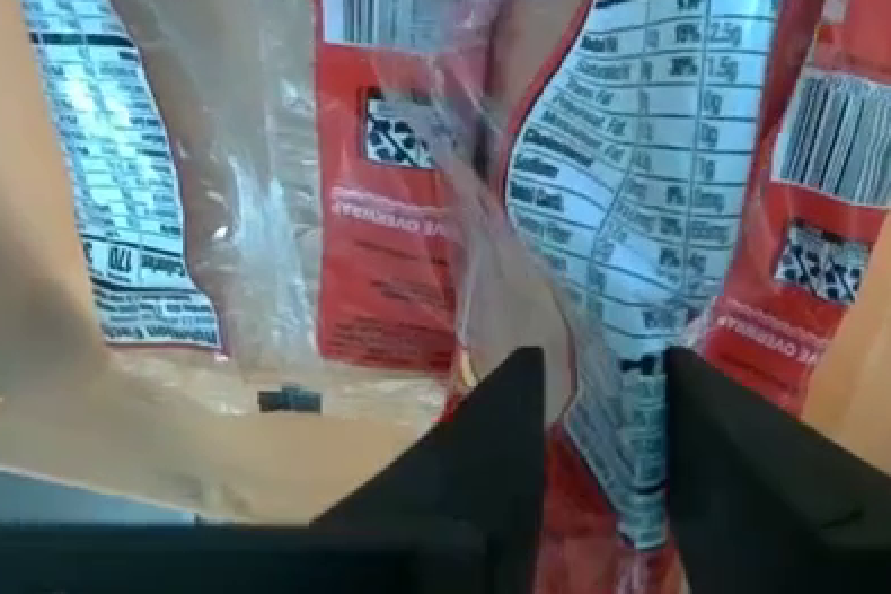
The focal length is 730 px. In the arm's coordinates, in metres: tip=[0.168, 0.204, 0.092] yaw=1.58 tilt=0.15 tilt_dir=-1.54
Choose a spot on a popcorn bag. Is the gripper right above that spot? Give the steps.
Popcorn bag: pixel (650, 274)
Spot straight below the gripper: (606, 381)
Gap right in the picture ≈ 0.005 m
Gap up in the picture ≈ 0.020 m
Picture right, in the arm's axes = (cos(yaw), sin(yaw)) = (cos(1.58), sin(1.58)) = (-0.009, 1.000)
Picture up, in the arm's axes = (-sin(yaw), cos(yaw)) = (-1.000, -0.009)
Move = gap right · picture right + gap up · picture up = 0.005 · (-0.009, 1.000) + 0.020 · (-1.000, -0.009) = (-0.020, 0.005) m
New position = tip + move = (0.168, 0.204) + (-0.020, 0.005) = (0.148, 0.209) m
Distance to move = √((-0.020)² + 0.005²) = 0.021 m
Lined up (within 0.02 m)? 0.021 ≥ 0.02, so no
